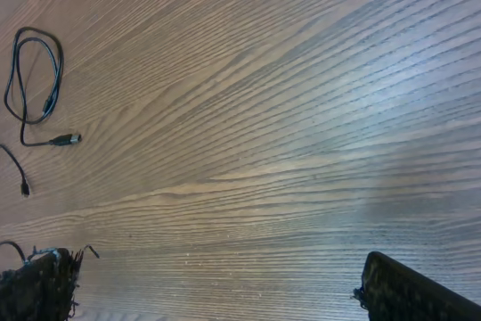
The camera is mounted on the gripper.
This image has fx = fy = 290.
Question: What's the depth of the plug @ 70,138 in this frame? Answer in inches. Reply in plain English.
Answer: The camera sees the plug @ 70,138 at a depth of 17.4 inches.

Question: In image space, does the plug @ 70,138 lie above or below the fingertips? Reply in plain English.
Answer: The plug @ 70,138 appears above the fingertips in the image.

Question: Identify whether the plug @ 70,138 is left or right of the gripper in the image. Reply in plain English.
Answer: The plug @ 70,138 is positioned to the gripper's left.

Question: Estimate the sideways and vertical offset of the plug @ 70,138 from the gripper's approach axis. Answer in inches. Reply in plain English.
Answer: To line the gripper up with the plug @ 70,138 in its own frame, it should move 9.3 inches left and 3.3 inches down.

